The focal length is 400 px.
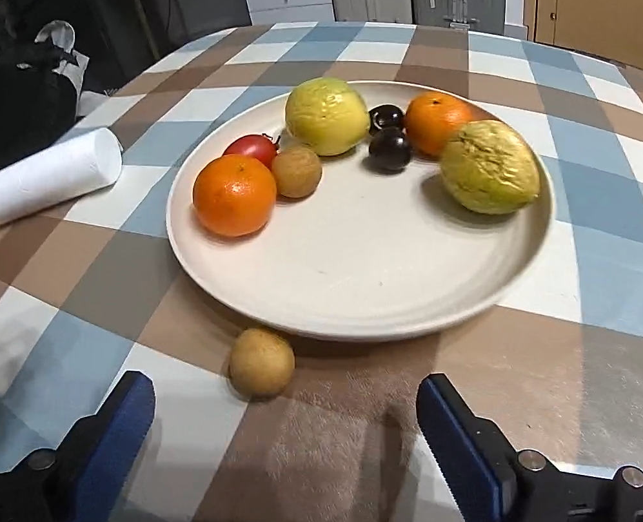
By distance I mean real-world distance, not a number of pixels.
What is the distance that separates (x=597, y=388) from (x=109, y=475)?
0.176 m

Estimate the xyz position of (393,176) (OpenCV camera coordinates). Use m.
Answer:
(0.042, -0.048, 0.221)

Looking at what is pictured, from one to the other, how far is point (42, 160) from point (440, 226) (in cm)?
27.8

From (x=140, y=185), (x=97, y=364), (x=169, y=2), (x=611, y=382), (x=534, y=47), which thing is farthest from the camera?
(x=169, y=2)

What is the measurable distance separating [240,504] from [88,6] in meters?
2.020

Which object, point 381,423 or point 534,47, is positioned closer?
point 381,423

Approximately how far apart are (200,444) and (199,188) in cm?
11.8

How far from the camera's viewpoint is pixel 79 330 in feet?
0.588

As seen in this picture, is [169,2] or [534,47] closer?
[534,47]

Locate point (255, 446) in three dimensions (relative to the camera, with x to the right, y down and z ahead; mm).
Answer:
(-24, 70, 135)

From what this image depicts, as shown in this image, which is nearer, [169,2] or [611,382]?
[611,382]

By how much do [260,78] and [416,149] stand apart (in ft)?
0.655

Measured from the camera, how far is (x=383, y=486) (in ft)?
0.396

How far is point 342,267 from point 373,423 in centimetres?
7.4

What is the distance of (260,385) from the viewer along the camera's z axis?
0.445 ft

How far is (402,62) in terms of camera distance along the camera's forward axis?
0.347 m

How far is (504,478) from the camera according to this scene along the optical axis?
65mm

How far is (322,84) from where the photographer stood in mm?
217

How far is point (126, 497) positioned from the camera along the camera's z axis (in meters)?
0.122

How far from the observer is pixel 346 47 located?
39.0 cm

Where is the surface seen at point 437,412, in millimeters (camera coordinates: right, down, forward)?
(32, 40, 98)

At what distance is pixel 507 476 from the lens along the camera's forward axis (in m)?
0.066

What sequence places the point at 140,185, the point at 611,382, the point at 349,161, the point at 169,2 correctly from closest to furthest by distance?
the point at 611,382 → the point at 349,161 → the point at 140,185 → the point at 169,2
